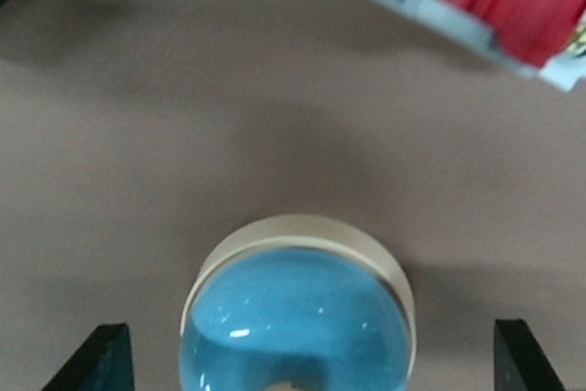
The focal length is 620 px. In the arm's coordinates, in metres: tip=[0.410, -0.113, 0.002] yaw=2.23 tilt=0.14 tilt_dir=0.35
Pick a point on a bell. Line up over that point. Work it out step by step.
Bell: pixel (297, 353)
Going straight down, the gripper lands at: (312, 332)
Gap right in the image ≈ -0.002 m
Gap up in the image ≈ 0.009 m (measured in the arm's xy plane; from this camera angle, the point appears below the landing spot)
Image right, in the arm's axes = (cos(yaw), sin(yaw)) = (cos(2.23), sin(2.23)) = (-0.612, 0.790)
Image up, in the arm's axes = (-sin(yaw), cos(yaw)) = (-0.790, -0.612)
Move = gap right × image right + gap up × image up = -0.002 × (-0.612, 0.790) + 0.009 × (-0.790, -0.612) = (-0.006, -0.007) m
Target = tip + move = (0.410, -0.113) + (-0.006, -0.007) = (0.404, -0.120) m
Distance to move = √((-0.006)² + (-0.007)²) = 0.009 m
Lined up before moving (within 0.02 m)? 0.009 < 0.02, so yes
